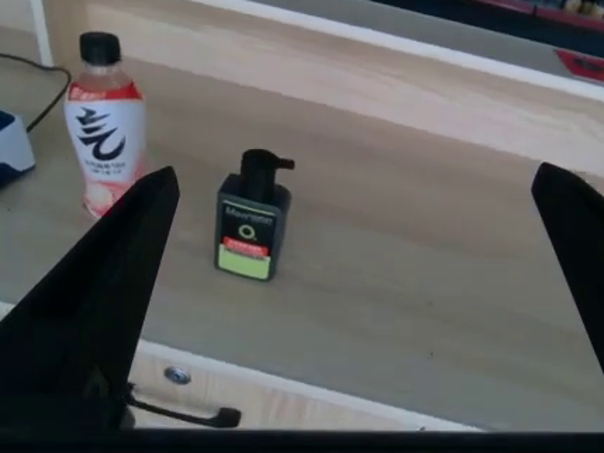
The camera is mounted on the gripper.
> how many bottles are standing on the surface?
There are two bottles.
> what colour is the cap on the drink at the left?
The cap is black.
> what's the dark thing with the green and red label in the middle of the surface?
It's a pump bottle.
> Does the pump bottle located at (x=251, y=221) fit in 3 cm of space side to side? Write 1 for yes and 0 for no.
0
